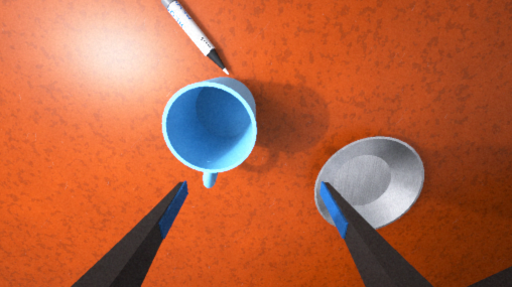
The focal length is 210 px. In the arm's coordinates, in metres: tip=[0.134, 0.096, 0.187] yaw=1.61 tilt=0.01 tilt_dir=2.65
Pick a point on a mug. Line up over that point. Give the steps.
Mug: at (211, 126)
Going straight down, the gripper lands at: (254, 127)
Gap right in the image: about -0.055 m
Gap up in the image: about 0.002 m
Image right, in the arm's axes = (cos(yaw), sin(yaw)) = (cos(1.61), sin(1.61)) = (-0.039, 0.999)
Image up, in the arm's axes = (-sin(yaw), cos(yaw)) = (-0.999, -0.039)
Move = gap right * image right + gap up * image up = -0.055 * (-0.039, 0.999) + 0.002 * (-0.999, -0.039) = (0.000, -0.055) m
Target = tip + move = (0.134, 0.096) + (0.000, -0.055) = (0.134, 0.041) m
Length of the move = sqrt(0.000^2 + (-0.055)^2) = 0.055 m
Lined up to begin with (within 0.02 m)? 0.055 >= 0.02, so no
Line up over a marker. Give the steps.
Marker: at (192, 29)
Going straight down, the gripper lands at: (254, 127)
Gap right in the image: about -0.066 m
Gap up in the image: about 0.109 m
Image right, in the arm's axes = (cos(yaw), sin(yaw)) = (cos(1.61), sin(1.61)) = (-0.039, 0.999)
Image up, in the arm's axes = (-sin(yaw), cos(yaw)) = (-0.999, -0.039)
Move = gap right * image right + gap up * image up = -0.066 * (-0.039, 0.999) + 0.109 * (-0.999, -0.039) = (-0.106, -0.070) m
Target = tip + move = (0.134, 0.096) + (-0.106, -0.070) = (0.028, 0.026) m
Length of the move = sqrt((-0.106)^2 + (-0.070)^2) = 0.127 m
Lined up to begin with (within 0.02 m)? 0.127 >= 0.02, so no
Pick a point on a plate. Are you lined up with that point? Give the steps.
Plate: at (374, 179)
Going straight down, the gripper lands at: (254, 127)
Gap right in the image: about 0.171 m
Gap up in the image: about -0.076 m
Image right, in the arm's axes = (cos(yaw), sin(yaw)) = (cos(1.61), sin(1.61)) = (-0.039, 0.999)
Image up, in the arm's axes = (-sin(yaw), cos(yaw)) = (-0.999, -0.039)
Move = gap right * image right + gap up * image up = 0.171 * (-0.039, 0.999) + (-0.076) * (-0.999, -0.039) = (0.069, 0.174) m
Target = tip + move = (0.134, 0.096) + (0.069, 0.174) = (0.203, 0.270) m
Length of the move = sqrt(0.069^2 + 0.174^2) = 0.187 m
Lined up (within 0.02 m)? 0.187 >= 0.02, so no
